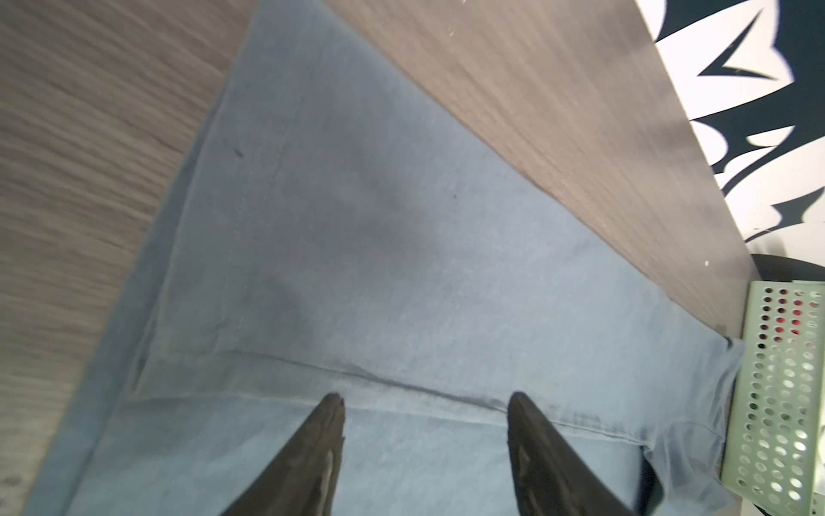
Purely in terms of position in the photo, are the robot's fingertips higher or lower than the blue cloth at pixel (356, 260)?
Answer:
In the photo, the robot's fingertips appear lower than the blue cloth at pixel (356, 260).
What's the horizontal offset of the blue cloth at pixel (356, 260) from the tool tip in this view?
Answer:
Laterally, the blue cloth lies away from the gripper tips by 27mm to the left.
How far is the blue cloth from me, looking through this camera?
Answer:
The blue cloth appears at a camera distance of 126mm.
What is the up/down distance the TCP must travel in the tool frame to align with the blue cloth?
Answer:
In the wrist view, the vertical jog that puts the tool tip in line with the blue cloth is 26mm up.
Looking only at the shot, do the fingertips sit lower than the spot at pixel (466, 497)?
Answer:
No.
